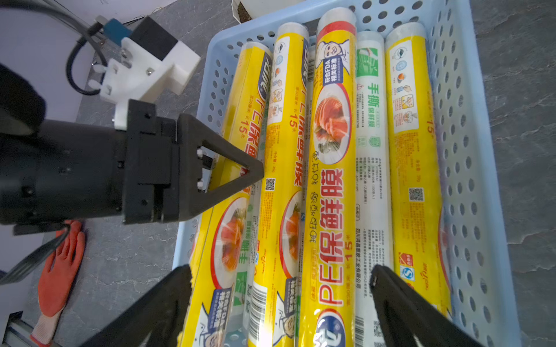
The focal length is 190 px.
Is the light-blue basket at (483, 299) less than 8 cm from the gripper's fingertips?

No

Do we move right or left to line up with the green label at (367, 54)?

right

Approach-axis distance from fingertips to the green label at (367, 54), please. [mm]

Approximately 166 mm.

